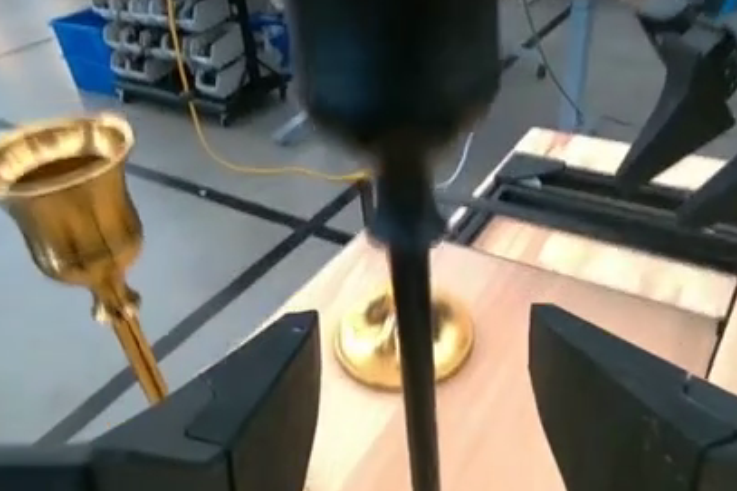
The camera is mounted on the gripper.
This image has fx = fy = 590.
**Question:** What is the full left/right, up/down, forward/back move of the jaws toward the gold cup at (47, 169) in cm? Write numbers in words.
**Answer:** eight centimetres left, then three centimetres up, then two centimetres forward

